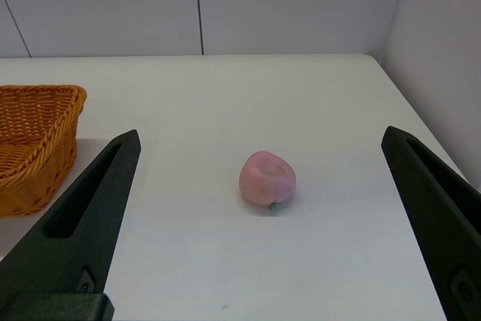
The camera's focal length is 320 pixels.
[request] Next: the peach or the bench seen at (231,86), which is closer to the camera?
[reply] the peach
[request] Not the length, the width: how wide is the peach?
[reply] about 5.9 cm
